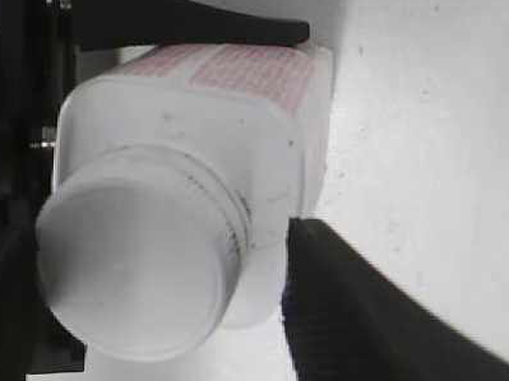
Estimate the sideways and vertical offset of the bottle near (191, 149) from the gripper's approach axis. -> Right: 0.6 cm and up: 2.1 cm
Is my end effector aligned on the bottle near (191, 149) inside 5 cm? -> Yes
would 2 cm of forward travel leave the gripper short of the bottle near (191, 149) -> No
